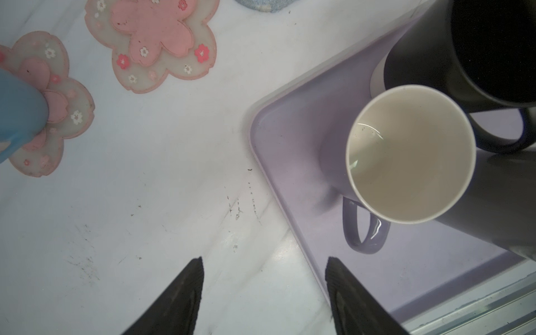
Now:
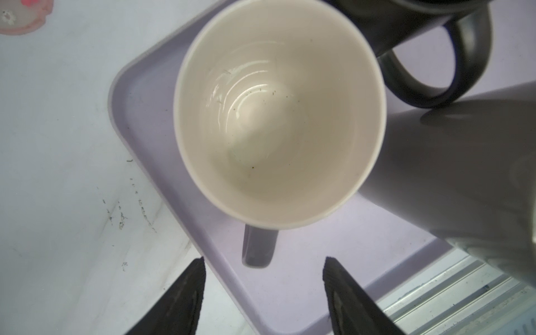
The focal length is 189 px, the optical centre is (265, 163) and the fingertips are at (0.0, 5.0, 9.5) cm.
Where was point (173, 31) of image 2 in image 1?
[294, 82]
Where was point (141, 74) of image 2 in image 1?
[268, 109]
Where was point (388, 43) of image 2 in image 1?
[469, 111]
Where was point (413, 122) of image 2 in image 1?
[482, 161]
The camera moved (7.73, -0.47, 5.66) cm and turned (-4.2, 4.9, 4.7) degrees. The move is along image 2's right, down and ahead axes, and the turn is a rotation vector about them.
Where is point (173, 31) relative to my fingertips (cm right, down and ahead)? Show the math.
In image 1: (294, 82)
Lens distortion: small
Corrected for the turn = (294, 82) rotated by (4.2, -4.9, -4.7) degrees = (271, 64)
Parallax in x = 271 - 173 = 98 px
Pixels from centre = 271 - 265 = 6 px
Depth = (focal length * move right - pixels from centre * move ahead) / parallax = (189 * 7.73 - 6 * 5.66) / 98 = (1460.97 - 33.96) / 98 = 1427.01 / 98 = 14.6 cm
Right of the camera: about -7.1 cm
Down from the camera: about -9.5 cm
Offset = (right, down, depth) - fingertips = (-7.1, -9.5, 14.6) - (0.0, 5.0, 9.5) = (-7.1, -14.5, 5.1) cm
Between the fingers? no
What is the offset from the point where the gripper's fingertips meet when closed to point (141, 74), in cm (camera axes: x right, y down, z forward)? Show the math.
In image 1: (268, 109)
Lens distortion: small
Corrected for the turn = (268, 109) rotated by (4.2, -4.9, -4.7) degrees = (247, 94)
Parallax in x = 247 - 141 = 106 px
Pixels from centre = 247 - 265 = -18 px
Depth = (focal length * move right - pixels from centre * move ahead) / parallax = (189 * 7.73 - (-18) * 5.66) / 106 = (1460.97 - (-101.88)) / 106 = 1562.85 / 106 = 14.7 cm
Right of the camera: about -9.7 cm
Down from the camera: about -6.5 cm
Offset = (right, down, depth) - fingertips = (-9.7, -6.5, 14.7) - (0.0, 5.0, 9.5) = (-9.7, -11.5, 5.2) cm
Between the fingers? no
